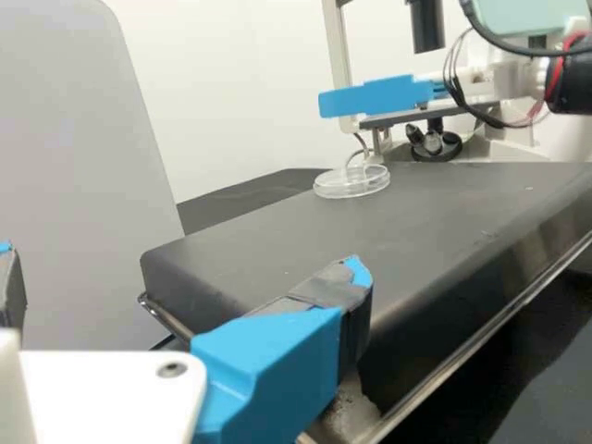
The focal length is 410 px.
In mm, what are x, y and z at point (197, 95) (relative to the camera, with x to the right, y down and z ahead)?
(-260, -343, 1118)

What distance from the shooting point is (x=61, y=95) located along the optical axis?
13.33 inches

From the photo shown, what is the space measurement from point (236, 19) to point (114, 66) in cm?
90.3

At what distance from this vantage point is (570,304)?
0.322 m

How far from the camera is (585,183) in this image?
322 mm

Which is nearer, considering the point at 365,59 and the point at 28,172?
the point at 28,172

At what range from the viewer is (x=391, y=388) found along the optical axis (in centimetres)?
15.9

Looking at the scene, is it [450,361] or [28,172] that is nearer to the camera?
[450,361]

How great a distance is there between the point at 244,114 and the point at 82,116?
888 millimetres

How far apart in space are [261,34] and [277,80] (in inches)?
5.20

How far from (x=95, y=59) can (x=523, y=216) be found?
0.356m

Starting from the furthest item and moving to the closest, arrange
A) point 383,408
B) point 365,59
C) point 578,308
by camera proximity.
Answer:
point 365,59
point 578,308
point 383,408

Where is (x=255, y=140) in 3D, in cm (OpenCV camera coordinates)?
(-11.5, -25.1, 124.5)

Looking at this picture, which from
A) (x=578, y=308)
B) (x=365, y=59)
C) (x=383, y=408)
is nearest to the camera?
(x=383, y=408)

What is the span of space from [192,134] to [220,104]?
120 millimetres

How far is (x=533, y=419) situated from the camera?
23.0cm

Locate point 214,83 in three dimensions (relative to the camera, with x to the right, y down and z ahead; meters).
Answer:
(-0.220, -0.384, 1.143)

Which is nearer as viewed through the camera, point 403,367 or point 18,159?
point 403,367

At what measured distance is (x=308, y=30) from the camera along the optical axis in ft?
3.518

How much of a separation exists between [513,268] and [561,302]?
12.1cm

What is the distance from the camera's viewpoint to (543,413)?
0.761ft

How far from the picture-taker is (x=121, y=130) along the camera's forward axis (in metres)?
0.376

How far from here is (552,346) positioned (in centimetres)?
28.3
